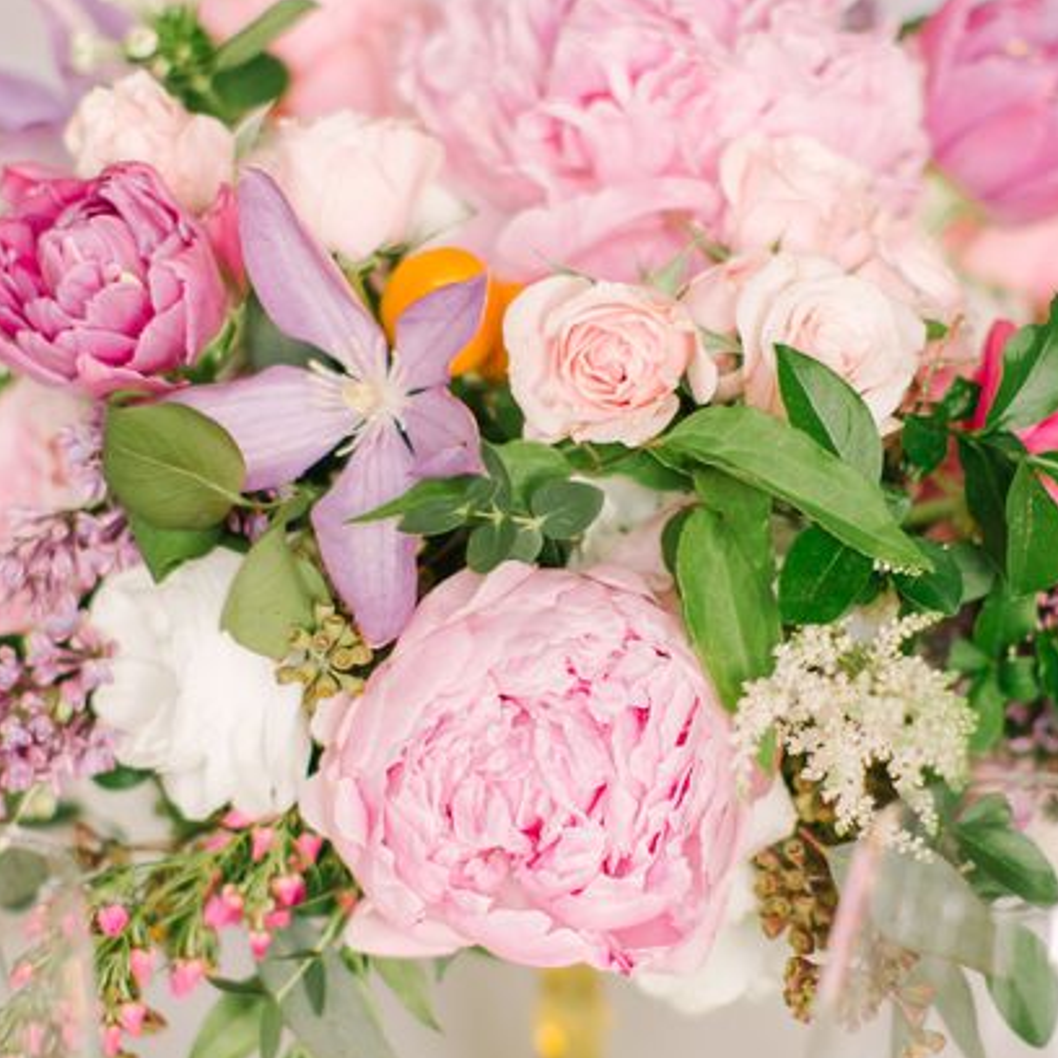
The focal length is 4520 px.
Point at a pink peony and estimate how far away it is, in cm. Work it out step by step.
Location: (646, 89)
Edges: (418, 112), (898, 55)
Apparent size = √((898 - 418)² + (112 - 55)²) = 483 px
Actual size ≈ 11.1 cm
Distance = focal length · actual size / apparent size = 4520 · 11.1 / 483 = 103.9 cm
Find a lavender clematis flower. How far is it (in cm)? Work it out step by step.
Location: (346, 405)
Edges: (268, 175), (398, 634)
Apparent size = √((398 - 268)² + (634 - 175)²) = 477 px
Actual size ≈ 10.2 cm
Distance = focal length · actual size / apparent size = 4520 · 10.2 / 477 = 96.7 cm
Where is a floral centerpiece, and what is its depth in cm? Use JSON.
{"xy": [538, 519], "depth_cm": 96.5}
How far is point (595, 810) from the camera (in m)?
0.946
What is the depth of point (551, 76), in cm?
103.1
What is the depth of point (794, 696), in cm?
95.7
